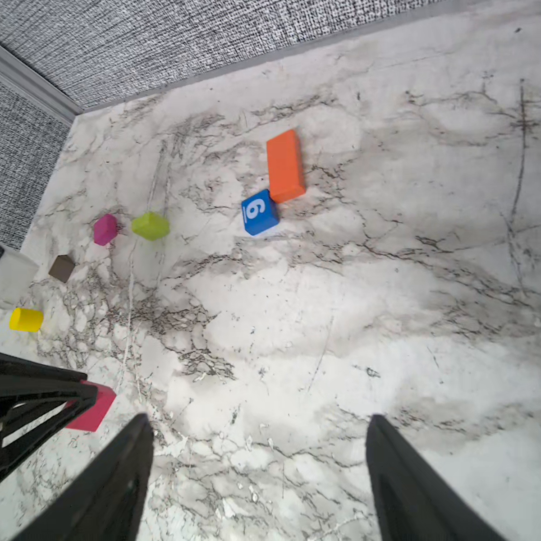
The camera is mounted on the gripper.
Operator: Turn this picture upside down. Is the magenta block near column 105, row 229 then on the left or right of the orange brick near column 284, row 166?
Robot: right
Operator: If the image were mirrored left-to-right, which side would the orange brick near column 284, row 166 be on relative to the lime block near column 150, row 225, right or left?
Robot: left
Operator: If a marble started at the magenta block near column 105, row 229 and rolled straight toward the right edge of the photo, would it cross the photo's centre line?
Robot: yes
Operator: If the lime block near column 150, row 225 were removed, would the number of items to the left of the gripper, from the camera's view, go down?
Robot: yes
